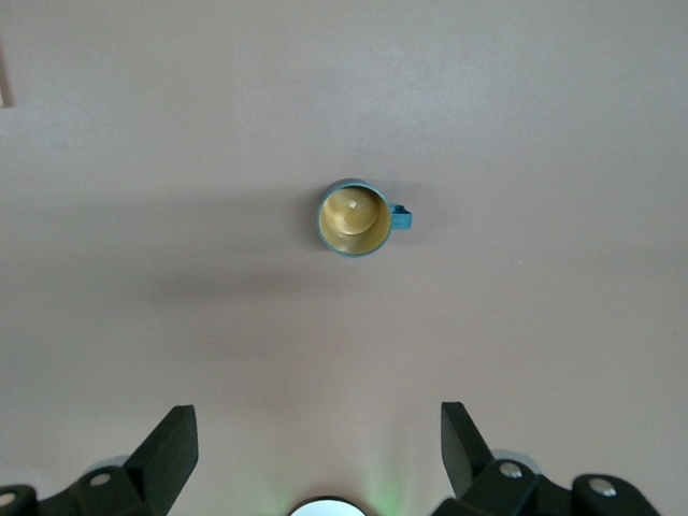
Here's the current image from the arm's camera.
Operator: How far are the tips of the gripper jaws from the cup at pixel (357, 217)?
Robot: approx. 15.3 inches
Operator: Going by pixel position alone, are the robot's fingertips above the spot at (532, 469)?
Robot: yes
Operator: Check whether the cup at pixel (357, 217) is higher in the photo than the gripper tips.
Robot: yes
